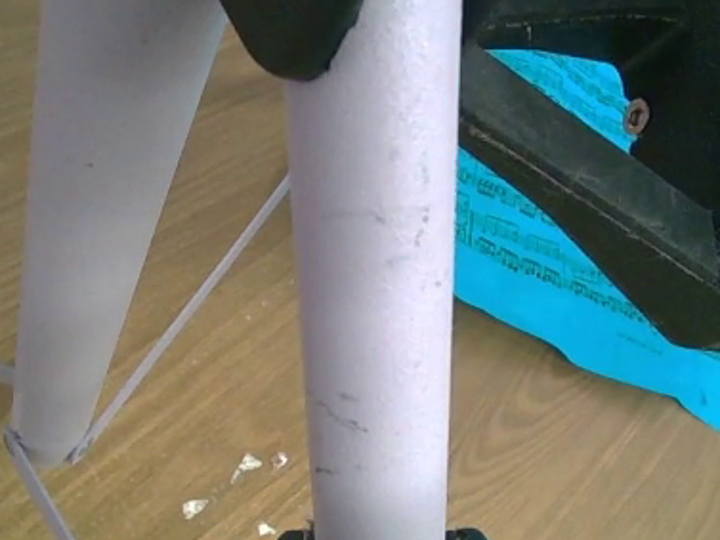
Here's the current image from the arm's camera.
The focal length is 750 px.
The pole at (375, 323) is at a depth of 0.058 m.
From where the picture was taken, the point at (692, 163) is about 0.118 m away.
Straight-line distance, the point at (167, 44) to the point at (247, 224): 0.234 m.
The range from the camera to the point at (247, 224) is 0.315 m.
